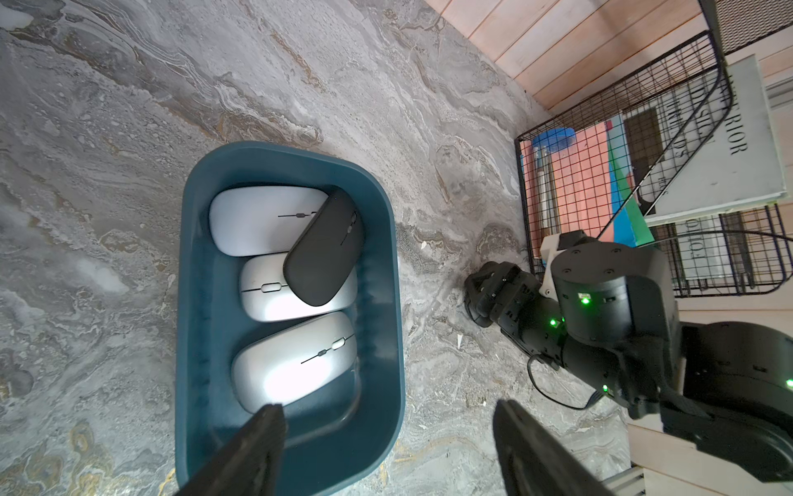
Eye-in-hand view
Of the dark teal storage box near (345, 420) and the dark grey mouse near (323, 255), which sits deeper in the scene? The dark teal storage box
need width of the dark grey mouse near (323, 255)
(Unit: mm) 56 mm
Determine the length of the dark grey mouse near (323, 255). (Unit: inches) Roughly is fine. 4 in
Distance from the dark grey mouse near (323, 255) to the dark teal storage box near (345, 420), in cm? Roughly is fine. 16 cm
